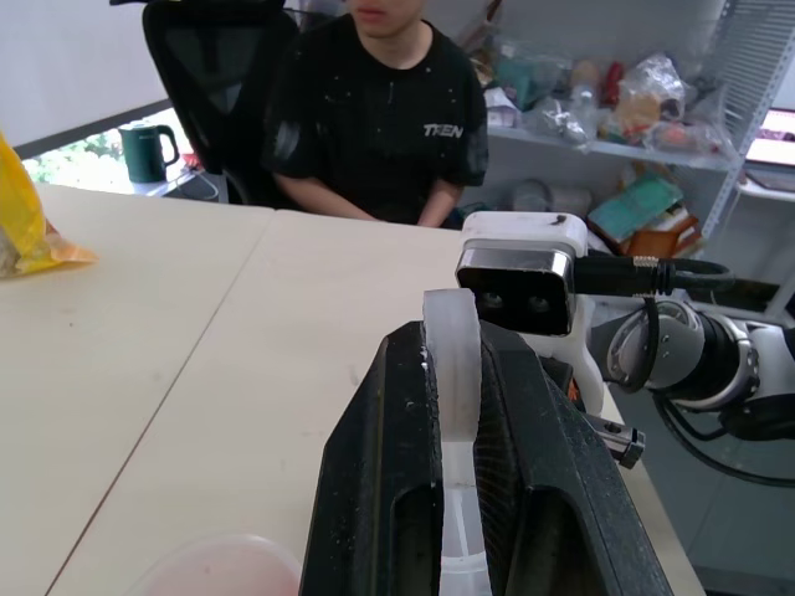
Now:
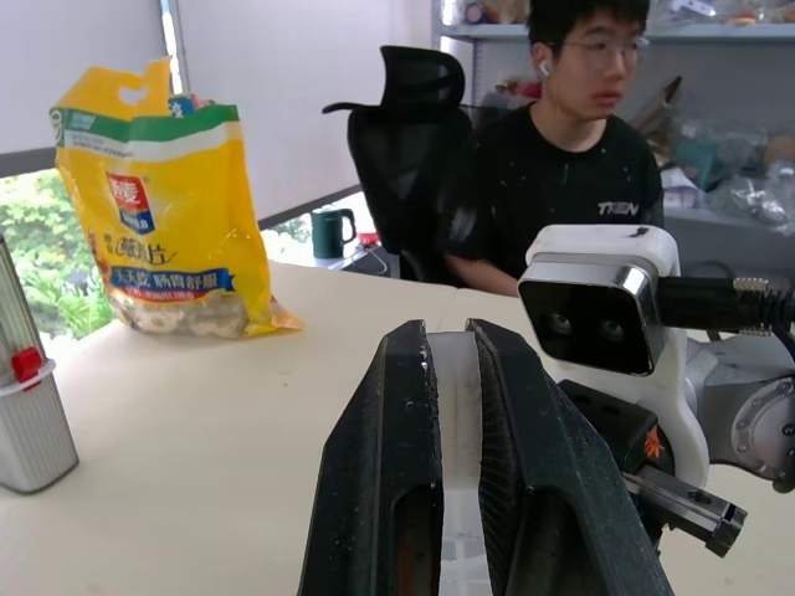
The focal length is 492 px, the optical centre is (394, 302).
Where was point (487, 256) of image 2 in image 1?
[315, 174]
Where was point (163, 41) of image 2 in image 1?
out of view
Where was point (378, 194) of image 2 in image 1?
[194, 108]
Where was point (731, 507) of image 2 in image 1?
moved
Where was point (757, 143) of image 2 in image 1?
[563, 66]
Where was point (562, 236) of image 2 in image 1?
moved
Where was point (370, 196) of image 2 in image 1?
[183, 110]
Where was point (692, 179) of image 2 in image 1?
[512, 99]
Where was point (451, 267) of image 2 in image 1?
[281, 187]
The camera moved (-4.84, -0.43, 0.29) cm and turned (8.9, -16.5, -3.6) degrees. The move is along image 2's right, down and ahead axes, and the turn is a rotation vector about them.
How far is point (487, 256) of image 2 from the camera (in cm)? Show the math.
In image 1: (315, 174)
Lens distortion: small
Corrected for the turn = (315, 174) rotated by (-8.9, 16.5, 3.6) degrees = (464, 254)
Disparity in x = 464 − 487 = -23 px
Pixels from centre = 464 − 394 = 70 px
Depth = (focal length × move right − pixels from centre × move ahead) ÷ disparity = (492 × (-4.84) − 70 × 0.29) ÷ (-23) = (-2381.28 − 20.3) ÷ (-23) = -2401.58 ÷ (-23) = 104.4 cm
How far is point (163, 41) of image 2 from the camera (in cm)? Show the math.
In image 1: out of view, so can't triangulate
Depth ≈ 86.1 cm
